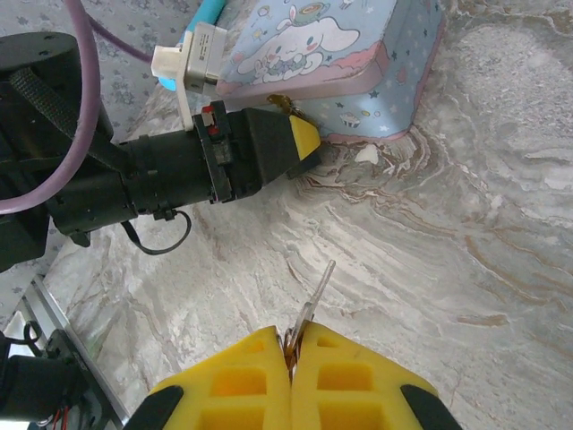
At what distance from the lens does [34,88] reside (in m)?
0.171

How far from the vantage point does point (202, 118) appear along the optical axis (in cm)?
23.1

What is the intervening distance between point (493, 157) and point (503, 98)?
0.150 ft

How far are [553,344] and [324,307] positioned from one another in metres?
0.131

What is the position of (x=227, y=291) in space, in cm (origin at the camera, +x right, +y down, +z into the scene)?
(-5.4, 6.9, 31.5)

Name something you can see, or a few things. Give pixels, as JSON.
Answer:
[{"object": "key", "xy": [320, 291]}]

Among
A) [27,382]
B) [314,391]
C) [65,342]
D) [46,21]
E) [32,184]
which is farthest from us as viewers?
[46,21]

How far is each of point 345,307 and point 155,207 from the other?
150 mm

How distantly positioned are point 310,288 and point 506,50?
8.80 inches

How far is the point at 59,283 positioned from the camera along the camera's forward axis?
0.548m

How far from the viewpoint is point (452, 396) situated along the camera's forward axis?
182mm

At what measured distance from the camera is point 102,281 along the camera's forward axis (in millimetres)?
464

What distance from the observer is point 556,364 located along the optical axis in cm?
16.3

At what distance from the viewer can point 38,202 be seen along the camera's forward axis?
188 millimetres

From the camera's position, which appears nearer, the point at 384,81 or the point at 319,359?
the point at 319,359

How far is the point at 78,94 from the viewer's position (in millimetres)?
187

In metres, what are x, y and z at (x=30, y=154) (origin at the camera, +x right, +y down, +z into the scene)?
(-0.146, -0.035, 0.196)

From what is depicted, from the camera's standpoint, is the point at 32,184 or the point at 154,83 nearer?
the point at 32,184
